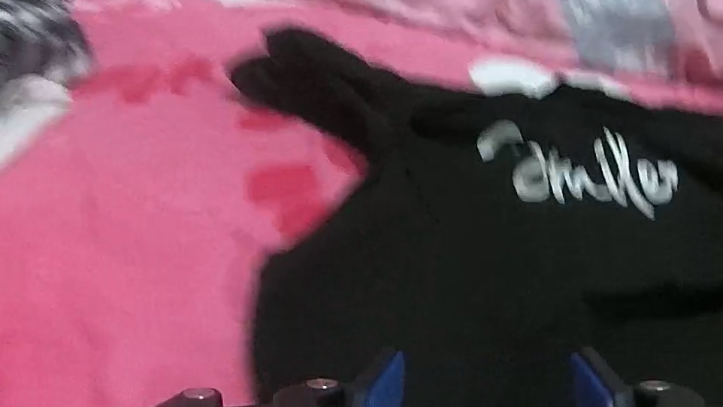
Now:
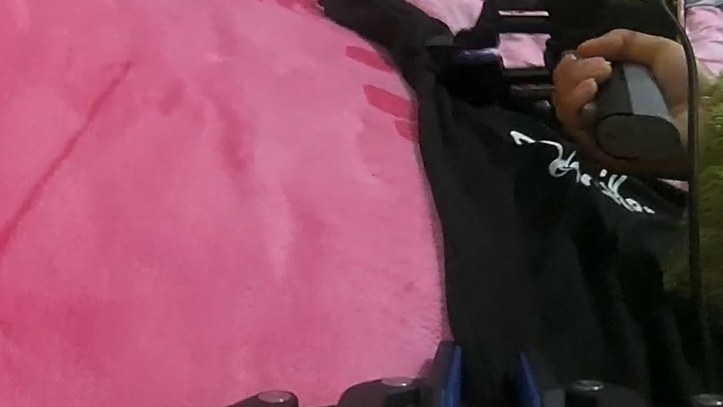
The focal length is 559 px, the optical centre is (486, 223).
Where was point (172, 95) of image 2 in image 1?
[46, 344]
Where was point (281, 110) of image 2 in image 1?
[146, 288]
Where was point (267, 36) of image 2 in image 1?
[143, 168]
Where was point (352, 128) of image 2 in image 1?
[222, 260]
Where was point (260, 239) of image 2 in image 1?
out of view
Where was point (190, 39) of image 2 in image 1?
[62, 239]
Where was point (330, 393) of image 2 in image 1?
out of view
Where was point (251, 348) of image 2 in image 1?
out of view
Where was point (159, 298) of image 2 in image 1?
out of view
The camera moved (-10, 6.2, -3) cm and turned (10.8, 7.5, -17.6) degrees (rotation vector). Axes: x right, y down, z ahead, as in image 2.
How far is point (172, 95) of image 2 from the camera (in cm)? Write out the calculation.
Same point in image 1: (46, 344)
Lens distortion: too large to triangulate
Depth by eye ≈ 16.8 cm
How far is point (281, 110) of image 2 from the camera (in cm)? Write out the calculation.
Same point in image 1: (146, 288)
Lens distortion: too large to triangulate
Depth by eye ≈ 21.9 cm
